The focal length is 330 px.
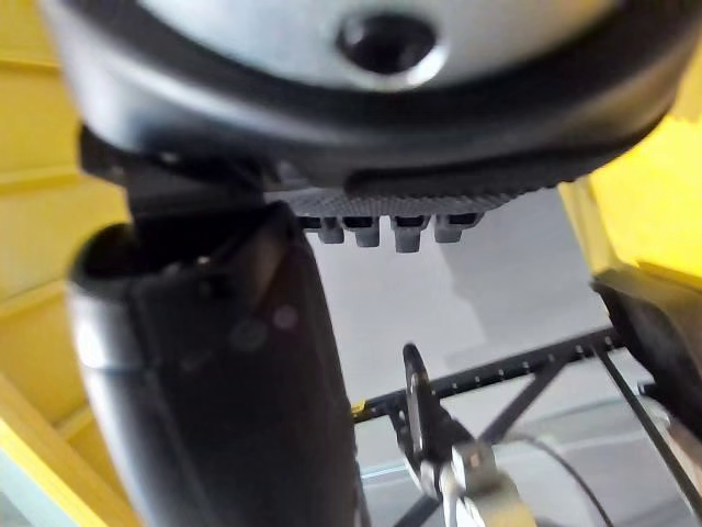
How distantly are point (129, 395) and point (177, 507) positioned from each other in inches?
1.14

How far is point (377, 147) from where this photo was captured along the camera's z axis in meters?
0.055

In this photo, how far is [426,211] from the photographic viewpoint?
84 millimetres

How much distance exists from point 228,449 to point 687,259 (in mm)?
403

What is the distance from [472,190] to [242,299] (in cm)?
5.2

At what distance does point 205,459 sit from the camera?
7.0cm

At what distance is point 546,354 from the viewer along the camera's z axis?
666 millimetres

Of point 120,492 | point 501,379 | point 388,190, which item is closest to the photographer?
point 388,190

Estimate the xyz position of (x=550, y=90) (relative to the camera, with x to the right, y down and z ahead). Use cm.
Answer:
(3.1, -2.9, 5.3)

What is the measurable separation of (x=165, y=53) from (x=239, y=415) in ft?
0.224

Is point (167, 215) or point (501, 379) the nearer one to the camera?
point (167, 215)

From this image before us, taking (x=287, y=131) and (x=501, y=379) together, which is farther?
(x=501, y=379)

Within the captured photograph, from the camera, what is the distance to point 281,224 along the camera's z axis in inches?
2.89

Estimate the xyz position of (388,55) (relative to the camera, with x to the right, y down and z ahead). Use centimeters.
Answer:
(0.5, -3.4, 5.2)

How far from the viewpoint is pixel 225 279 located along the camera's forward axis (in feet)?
0.210

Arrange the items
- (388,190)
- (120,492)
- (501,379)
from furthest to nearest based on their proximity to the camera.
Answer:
(501,379) → (120,492) → (388,190)

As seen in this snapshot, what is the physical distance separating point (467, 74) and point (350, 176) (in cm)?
2.6

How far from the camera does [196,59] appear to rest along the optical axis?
0.170 ft

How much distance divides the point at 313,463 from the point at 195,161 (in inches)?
2.89

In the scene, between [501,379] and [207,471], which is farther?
[501,379]

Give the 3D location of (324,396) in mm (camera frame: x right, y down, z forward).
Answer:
(-8, 33, 85)

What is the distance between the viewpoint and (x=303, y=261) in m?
0.079

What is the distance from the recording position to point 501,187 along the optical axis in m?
0.066
